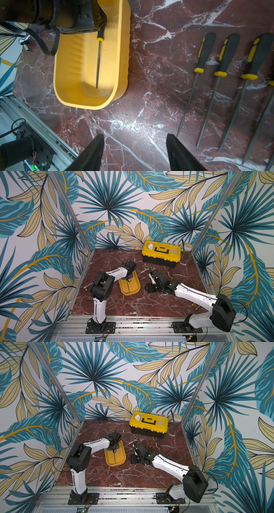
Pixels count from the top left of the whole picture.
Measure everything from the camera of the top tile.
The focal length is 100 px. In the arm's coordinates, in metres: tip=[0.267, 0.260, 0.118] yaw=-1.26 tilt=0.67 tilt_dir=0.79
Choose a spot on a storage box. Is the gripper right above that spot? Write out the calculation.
Storage box: pixel (123, 48)
Where the gripper would land: (153, 117)
Offset right in the picture: about -0.042 m
Offset up in the picture: about 0.118 m
Picture right, in the arm's axes = (cos(yaw), sin(yaw)) = (cos(-1.26), sin(-1.26)) = (0.306, -0.952)
Picture up, in the arm's axes = (-sin(yaw), cos(yaw)) = (0.952, 0.306)
Move = offset right * picture right + offset up * picture up = -0.042 * (0.306, -0.952) + 0.118 * (0.952, 0.306) = (0.099, 0.076) m
New position = tip + move = (0.267, 0.260) + (0.099, 0.076) = (0.366, 0.336) m
Length of the move = sqrt(0.099^2 + 0.076^2) = 0.125 m
Lined up (within 0.02 m)? 0.125 >= 0.02, so no
